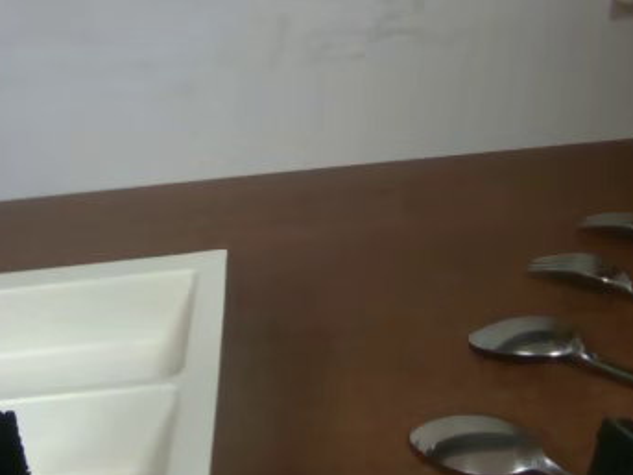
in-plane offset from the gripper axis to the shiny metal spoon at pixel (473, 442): right: 8.8 cm, then down: 16.0 cm
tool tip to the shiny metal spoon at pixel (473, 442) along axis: 16.4 cm
